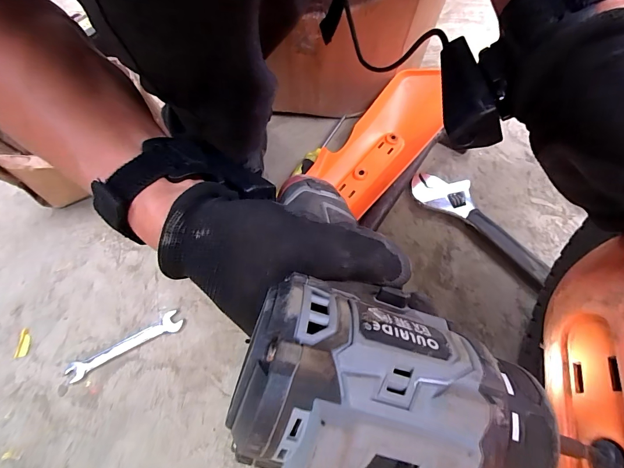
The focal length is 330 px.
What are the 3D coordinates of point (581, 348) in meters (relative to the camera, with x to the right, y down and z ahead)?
(0.130, 0.055, 0.159)

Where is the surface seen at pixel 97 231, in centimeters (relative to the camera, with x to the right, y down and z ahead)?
(-29.4, -0.3, 45.2)

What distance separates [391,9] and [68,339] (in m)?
0.554

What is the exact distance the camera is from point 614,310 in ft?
0.484

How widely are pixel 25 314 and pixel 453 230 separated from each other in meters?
0.555

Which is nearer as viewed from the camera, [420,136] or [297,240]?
[297,240]

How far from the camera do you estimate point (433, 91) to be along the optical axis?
49.1 cm

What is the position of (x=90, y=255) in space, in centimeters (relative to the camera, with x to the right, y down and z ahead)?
(-29.7, 2.9, 44.2)

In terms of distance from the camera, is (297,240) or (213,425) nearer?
(297,240)

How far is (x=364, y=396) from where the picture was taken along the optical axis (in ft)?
0.302

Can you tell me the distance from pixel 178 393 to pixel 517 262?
42.5cm

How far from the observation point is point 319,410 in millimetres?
87

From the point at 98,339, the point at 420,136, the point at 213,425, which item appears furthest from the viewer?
the point at 420,136

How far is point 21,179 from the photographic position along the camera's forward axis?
0.421 meters

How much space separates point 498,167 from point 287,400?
19.97 inches

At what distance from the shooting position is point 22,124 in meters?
0.197

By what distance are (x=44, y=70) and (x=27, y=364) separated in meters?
0.355

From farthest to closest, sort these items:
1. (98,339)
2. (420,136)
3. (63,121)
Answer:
(420,136) → (98,339) → (63,121)

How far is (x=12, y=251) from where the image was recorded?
1.486 ft

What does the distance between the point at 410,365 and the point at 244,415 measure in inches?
1.99

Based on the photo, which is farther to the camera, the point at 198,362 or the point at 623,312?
the point at 198,362

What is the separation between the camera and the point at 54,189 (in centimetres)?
44.9

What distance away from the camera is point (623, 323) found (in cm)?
14.2
